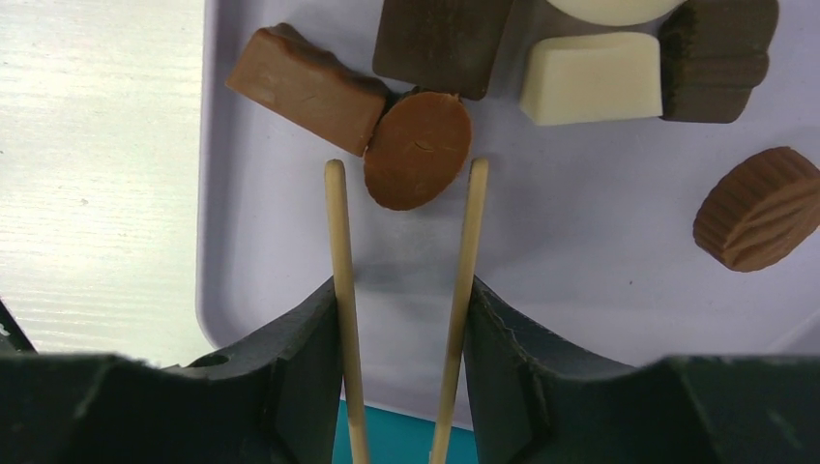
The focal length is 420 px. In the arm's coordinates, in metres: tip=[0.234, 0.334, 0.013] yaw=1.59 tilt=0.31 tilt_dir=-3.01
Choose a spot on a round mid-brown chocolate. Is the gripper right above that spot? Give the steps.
Round mid-brown chocolate: at (417, 152)
Going straight down, the gripper lands at: (403, 275)
Offset right in the picture ~ 0.004 m
Offset up in the picture ~ 0.056 m
Picture right, in the arm's axes = (cos(yaw), sin(yaw)) = (cos(1.59), sin(1.59)) = (-0.019, 1.000)
Picture up, in the arm's axes = (-sin(yaw), cos(yaw)) = (-1.000, -0.019)
Move = offset right * picture right + offset up * picture up = 0.004 * (-0.019, 1.000) + 0.056 * (-1.000, -0.019) = (-0.056, 0.003) m
Goal = tip + move = (0.234, 0.334) + (-0.056, 0.003) = (0.178, 0.337) m
Length of the move = sqrt((-0.056)**2 + 0.003**2) = 0.056 m
Lined up (within 0.02 m)? 0.056 >= 0.02, so no
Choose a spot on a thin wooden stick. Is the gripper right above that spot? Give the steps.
Thin wooden stick: at (334, 168)
Going straight down, the gripper lands at: (403, 275)
Offset right in the picture ~ -0.017 m
Offset up in the picture ~ 0.050 m
Picture right, in the arm's axes = (cos(yaw), sin(yaw)) = (cos(1.59), sin(1.59)) = (-0.019, 1.000)
Picture up, in the arm's axes = (-sin(yaw), cos(yaw)) = (-1.000, -0.019)
Move = offset right * picture right + offset up * picture up = -0.017 * (-0.019, 1.000) + 0.050 * (-1.000, -0.019) = (-0.050, -0.018) m
Goal = tip + move = (0.234, 0.334) + (-0.050, -0.018) = (0.184, 0.316) m
Length of the move = sqrt((-0.050)**2 + (-0.018)**2) = 0.053 m
Lined up (within 0.02 m)? 0.053 >= 0.02, so no
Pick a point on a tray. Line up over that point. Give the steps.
Tray: at (593, 261)
Going straight down, the gripper lands at: (403, 275)
Offset right in the picture ~ 0.065 m
Offset up in the picture ~ 0.011 m
Picture right, in the arm's axes = (cos(yaw), sin(yaw)) = (cos(1.59), sin(1.59)) = (-0.019, 1.000)
Picture up, in the arm's axes = (-sin(yaw), cos(yaw)) = (-1.000, -0.019)
Move = offset right * picture right + offset up * picture up = 0.065 * (-0.019, 1.000) + 0.011 * (-1.000, -0.019) = (-0.012, 0.065) m
Goal = tip + move = (0.234, 0.334) + (-0.012, 0.065) = (0.222, 0.399) m
Length of the move = sqrt((-0.012)**2 + 0.065**2) = 0.066 m
Lined up before the move (within 0.02 m)? 0.066 >= 0.02, so no
